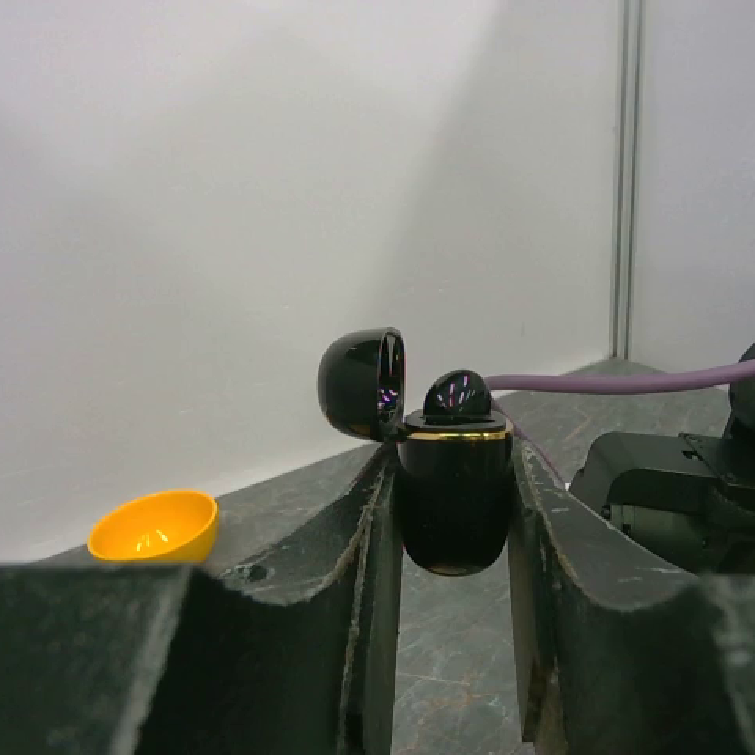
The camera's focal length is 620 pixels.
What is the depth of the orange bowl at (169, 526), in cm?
59.4
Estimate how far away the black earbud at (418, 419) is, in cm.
12.2
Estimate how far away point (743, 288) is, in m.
0.899
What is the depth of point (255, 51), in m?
0.642
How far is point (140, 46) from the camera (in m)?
0.582
